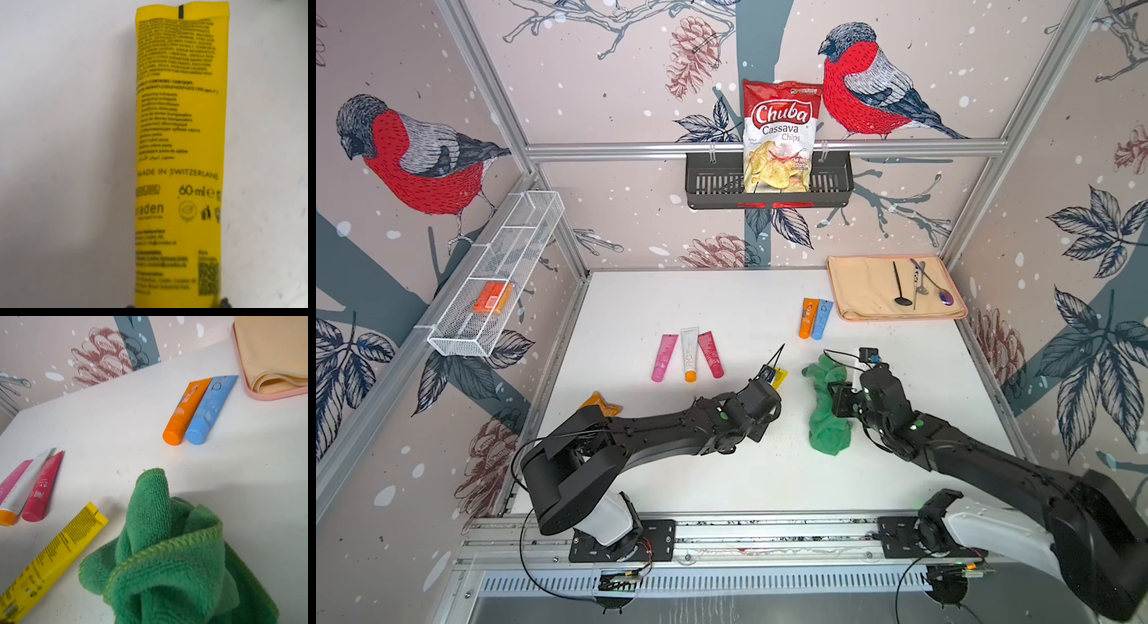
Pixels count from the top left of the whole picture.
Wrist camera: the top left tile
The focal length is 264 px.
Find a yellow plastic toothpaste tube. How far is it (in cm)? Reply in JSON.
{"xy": [180, 139], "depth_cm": 9.3}
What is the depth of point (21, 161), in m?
0.160
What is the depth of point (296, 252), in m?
0.131
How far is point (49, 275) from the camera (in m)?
0.145
